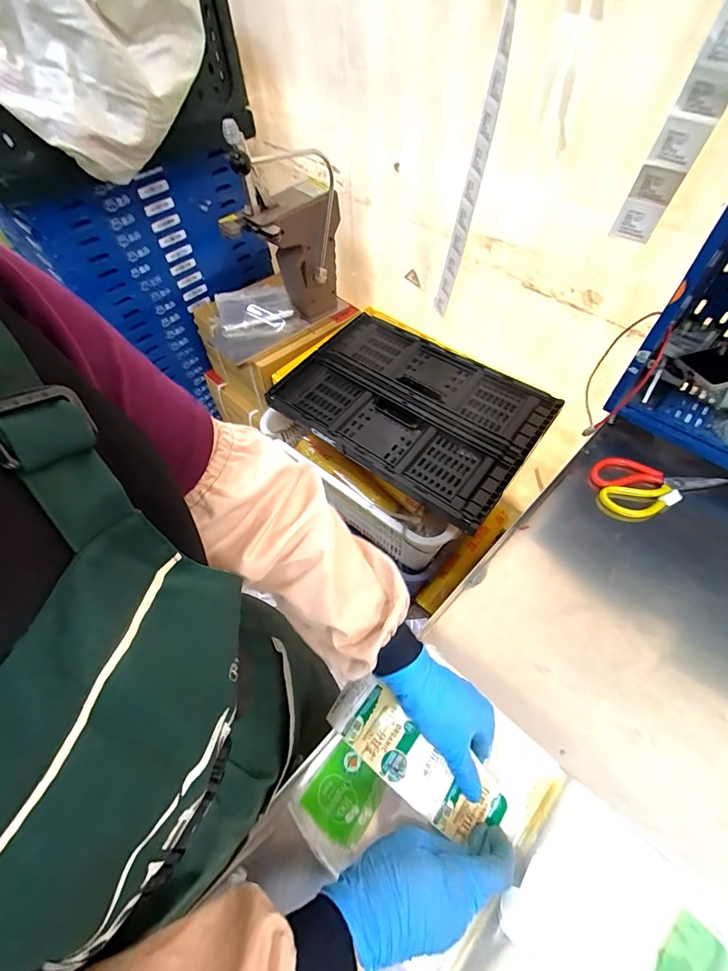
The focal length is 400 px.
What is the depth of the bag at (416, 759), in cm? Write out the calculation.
Endpoints: (342, 693), (500, 824)
True size ≈ 20.8 cm
Size in the image = √((500 - 342)² + (824 - 693)²) = 205 px
Distance from the camera = focal length · true size / size in the image = 400 · 20.8 / 205 = 40.6 cm
